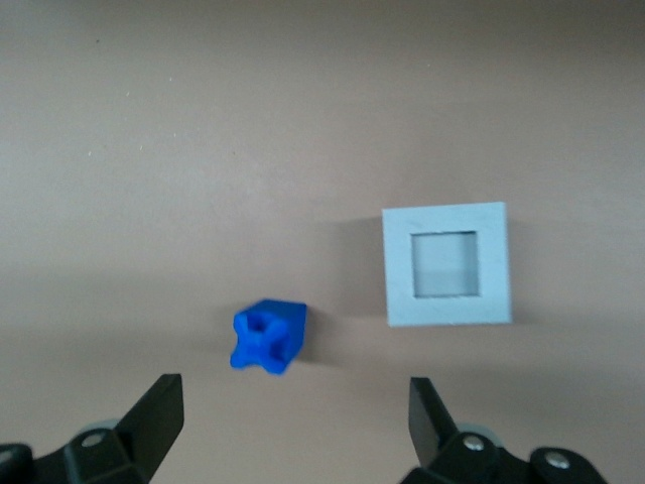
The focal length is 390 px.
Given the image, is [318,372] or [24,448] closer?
[24,448]

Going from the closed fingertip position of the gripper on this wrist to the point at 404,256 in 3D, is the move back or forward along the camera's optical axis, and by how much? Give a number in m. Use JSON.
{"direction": "forward", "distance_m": 0.144}

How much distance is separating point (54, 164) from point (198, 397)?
0.297 meters

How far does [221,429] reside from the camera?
15.77 inches

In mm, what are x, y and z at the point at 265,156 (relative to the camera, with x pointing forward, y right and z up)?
(393, -62, 87)

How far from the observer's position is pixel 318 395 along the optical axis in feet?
1.274

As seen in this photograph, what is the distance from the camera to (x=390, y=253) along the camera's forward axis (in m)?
0.301

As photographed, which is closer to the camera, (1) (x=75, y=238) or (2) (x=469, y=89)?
(2) (x=469, y=89)

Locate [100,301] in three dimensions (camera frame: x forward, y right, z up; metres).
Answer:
(0.416, -0.245, -0.064)

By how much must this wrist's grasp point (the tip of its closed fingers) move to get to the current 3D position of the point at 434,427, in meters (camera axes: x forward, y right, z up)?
(-0.047, 0.040, 0.002)

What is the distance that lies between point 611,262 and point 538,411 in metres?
0.155

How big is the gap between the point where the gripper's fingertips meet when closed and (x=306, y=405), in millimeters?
260

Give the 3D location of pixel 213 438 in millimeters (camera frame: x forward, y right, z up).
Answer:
(402, -119, -204)

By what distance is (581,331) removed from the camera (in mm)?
358

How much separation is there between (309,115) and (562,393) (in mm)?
360

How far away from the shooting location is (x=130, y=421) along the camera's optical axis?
0.347 ft

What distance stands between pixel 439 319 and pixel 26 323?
0.441 m

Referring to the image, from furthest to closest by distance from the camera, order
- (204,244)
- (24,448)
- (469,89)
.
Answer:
1. (204,244)
2. (469,89)
3. (24,448)

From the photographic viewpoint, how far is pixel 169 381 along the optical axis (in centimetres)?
13.0

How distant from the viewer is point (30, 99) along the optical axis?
0.425 metres

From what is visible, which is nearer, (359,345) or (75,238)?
(359,345)

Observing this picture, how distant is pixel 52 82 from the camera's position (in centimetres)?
42.2

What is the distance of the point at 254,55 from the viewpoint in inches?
15.52

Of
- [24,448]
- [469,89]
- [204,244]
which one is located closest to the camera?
[24,448]

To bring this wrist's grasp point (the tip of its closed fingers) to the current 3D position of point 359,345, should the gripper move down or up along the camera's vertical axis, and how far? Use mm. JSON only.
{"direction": "down", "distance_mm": 48}

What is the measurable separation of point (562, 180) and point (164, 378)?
1.220 ft

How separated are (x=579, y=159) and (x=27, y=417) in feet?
2.074
